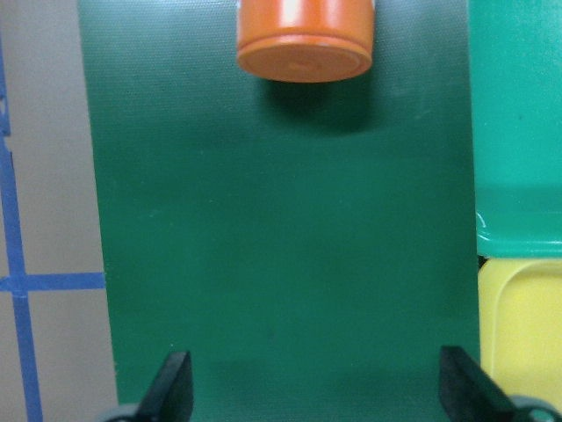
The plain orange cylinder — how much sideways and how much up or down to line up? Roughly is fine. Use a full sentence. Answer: For the TCP to aim directly at the plain orange cylinder, the required in-plane correction is 9 mm left and 112 mm up.
